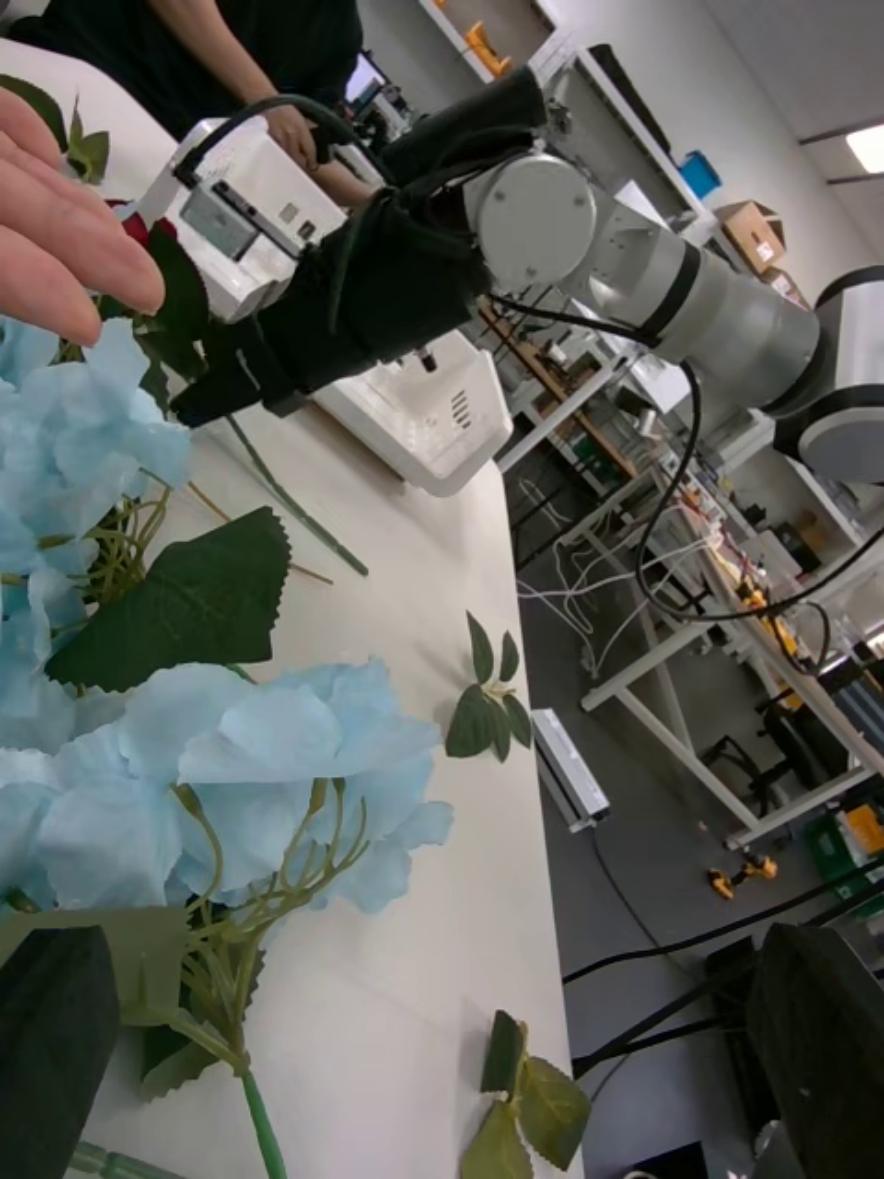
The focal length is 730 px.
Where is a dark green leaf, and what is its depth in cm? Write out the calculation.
Location: (221, 595)
Endpoints: (47, 671), (286, 574)
Span in the image = sqrt((286 - 47)^2 + (671 - 574)^2) = 258 px
True span: about 7.7 cm
Distance from the camera = focal length * true span / span in the image = 730 * 7.7 / 258 = 21.8 cm
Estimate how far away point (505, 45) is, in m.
4.760
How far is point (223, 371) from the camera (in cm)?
43.9
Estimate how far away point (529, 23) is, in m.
4.704
